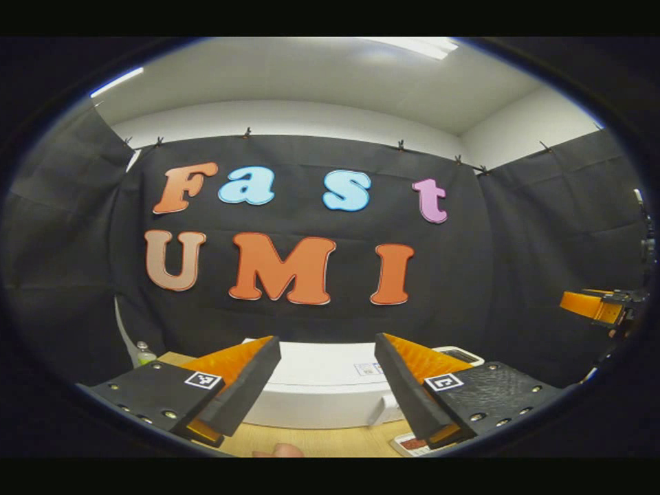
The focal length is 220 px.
[request] For this image, determine the depth of the spot at pixel (158, 134). (in m) No need to be exact.
[reply] 1.30 meters
[request] Along the viewing direction, how far away is the spot at pixel (462, 119), in m? No need to be exact.
[reply] 1.55 meters
[request] Find the distance between the spot at pixel (477, 304) and the camera. (in m) No need to be exact.
[reply] 0.85 meters
[request] Say the depth of the spot at pixel (164, 275). (in m) No need to be exact.
[reply] 0.73 meters
